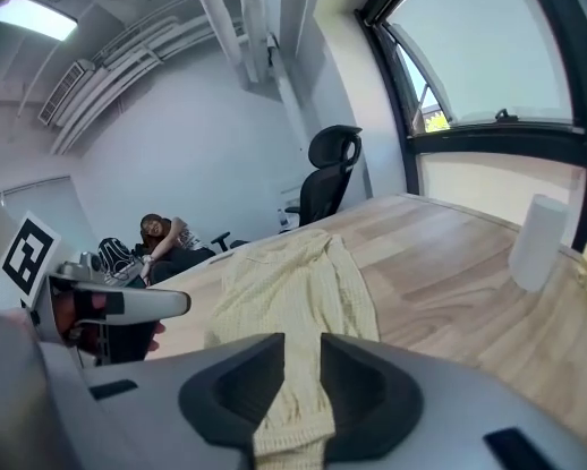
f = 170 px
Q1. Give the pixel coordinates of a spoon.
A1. The camera can't see the spoon from here.

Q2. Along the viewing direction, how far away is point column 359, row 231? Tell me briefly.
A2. 38.7 centimeters.

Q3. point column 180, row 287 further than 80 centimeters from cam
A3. No.

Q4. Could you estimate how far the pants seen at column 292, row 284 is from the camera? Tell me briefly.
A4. Roughly 27.0 centimeters from the viewpoint.

